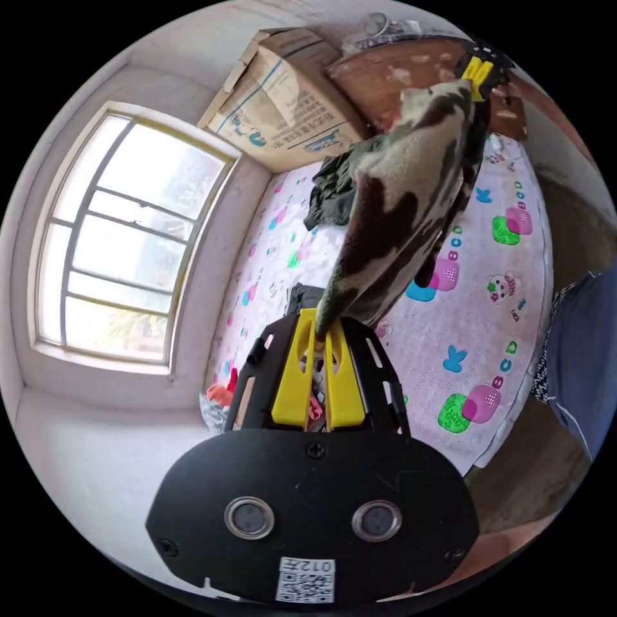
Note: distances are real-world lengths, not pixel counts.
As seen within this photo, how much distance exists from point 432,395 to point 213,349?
6.631 feet

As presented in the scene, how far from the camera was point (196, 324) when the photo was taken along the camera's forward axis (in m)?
1.68

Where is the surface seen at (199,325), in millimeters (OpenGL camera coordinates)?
(-1157, -125, -1709)

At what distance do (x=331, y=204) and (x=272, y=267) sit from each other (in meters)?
0.65

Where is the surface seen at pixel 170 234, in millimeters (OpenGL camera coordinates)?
(-1419, 804, -1428)

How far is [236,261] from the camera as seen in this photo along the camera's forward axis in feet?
5.87

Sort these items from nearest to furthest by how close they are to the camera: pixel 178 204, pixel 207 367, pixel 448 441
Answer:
pixel 448 441 → pixel 178 204 → pixel 207 367

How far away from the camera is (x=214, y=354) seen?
1.80 metres

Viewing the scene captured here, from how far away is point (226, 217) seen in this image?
156.4 cm

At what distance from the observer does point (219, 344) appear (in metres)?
1.75

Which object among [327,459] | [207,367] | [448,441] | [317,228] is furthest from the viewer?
[207,367]

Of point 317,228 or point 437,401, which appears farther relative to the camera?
point 317,228

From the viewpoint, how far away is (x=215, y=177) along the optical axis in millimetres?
1513

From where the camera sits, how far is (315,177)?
104.0 centimetres

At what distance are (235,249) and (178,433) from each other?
208.6 cm

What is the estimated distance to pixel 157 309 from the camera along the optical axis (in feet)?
5.07

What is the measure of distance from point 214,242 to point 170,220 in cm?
57.2

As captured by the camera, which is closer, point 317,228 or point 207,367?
point 317,228

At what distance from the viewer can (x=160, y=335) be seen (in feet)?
5.35

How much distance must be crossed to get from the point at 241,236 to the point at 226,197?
0.44 meters

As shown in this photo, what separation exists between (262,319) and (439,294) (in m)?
1.10

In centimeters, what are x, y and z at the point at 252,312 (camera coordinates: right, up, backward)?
(-44.4, 1.3, -139.2)
